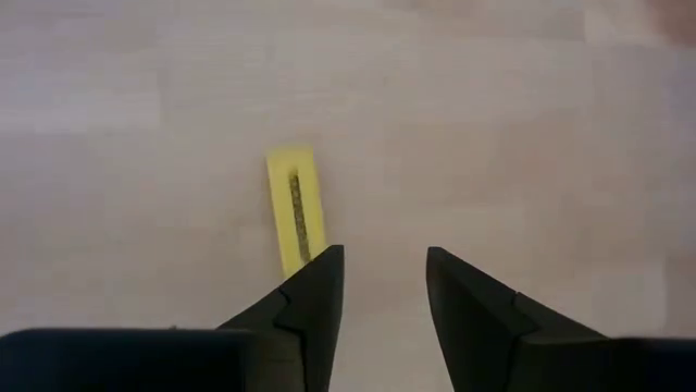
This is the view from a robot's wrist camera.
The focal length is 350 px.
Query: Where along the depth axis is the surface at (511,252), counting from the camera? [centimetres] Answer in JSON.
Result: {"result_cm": 19.9}
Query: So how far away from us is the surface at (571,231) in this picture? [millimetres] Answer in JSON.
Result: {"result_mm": 210}
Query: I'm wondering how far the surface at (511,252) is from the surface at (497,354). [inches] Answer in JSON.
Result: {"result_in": 5.9}
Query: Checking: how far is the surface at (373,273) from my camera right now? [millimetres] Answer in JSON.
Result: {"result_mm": 178}
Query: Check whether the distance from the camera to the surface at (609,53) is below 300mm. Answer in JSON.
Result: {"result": true}
